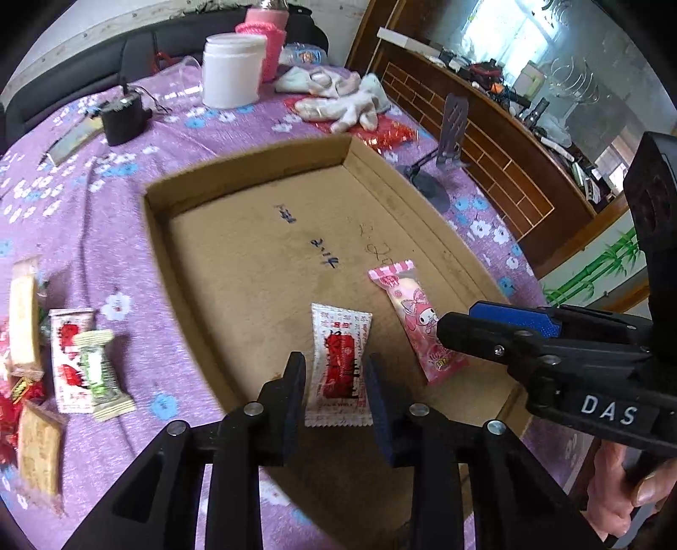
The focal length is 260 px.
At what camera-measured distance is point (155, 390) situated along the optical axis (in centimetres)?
12.4

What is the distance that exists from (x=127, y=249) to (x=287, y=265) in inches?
5.19

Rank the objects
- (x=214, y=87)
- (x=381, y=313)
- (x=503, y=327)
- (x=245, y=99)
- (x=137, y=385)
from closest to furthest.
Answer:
(x=503, y=327) → (x=137, y=385) → (x=381, y=313) → (x=214, y=87) → (x=245, y=99)

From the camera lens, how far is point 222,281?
0.166 metres

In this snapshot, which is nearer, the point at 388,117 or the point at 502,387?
the point at 502,387

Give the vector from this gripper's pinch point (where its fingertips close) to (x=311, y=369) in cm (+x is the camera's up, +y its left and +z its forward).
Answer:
(-1.3, 1.4, 2.4)

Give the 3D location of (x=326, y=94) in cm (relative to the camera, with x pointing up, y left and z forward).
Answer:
(30.0, 1.3, 31.3)

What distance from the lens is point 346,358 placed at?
0.481ft

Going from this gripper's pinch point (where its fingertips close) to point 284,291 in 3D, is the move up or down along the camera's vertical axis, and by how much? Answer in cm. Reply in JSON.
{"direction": "up", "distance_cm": 3.5}

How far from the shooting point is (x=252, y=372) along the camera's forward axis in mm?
147

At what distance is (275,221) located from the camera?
0.200 m

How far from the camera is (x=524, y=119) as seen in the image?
0.570m

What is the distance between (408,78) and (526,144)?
1.968ft

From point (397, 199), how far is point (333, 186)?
63mm

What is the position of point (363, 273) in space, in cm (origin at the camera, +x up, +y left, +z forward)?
(1.4, -2.2, 19.9)

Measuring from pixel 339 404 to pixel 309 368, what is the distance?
30 mm

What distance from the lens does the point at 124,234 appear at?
15.7 cm

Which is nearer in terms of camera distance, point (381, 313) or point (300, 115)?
point (381, 313)

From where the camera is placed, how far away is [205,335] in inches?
5.79

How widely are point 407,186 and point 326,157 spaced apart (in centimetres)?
8.7

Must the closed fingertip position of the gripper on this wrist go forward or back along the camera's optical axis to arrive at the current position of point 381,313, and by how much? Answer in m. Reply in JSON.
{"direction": "forward", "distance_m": 0.056}

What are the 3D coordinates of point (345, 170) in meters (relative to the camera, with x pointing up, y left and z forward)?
(0.129, -0.011, 0.256)

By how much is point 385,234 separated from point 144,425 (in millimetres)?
240

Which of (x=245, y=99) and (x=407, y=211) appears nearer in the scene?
(x=407, y=211)

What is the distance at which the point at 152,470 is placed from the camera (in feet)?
0.153

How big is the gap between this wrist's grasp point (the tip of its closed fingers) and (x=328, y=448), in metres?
0.061

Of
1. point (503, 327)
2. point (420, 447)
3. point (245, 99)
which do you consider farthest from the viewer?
point (245, 99)
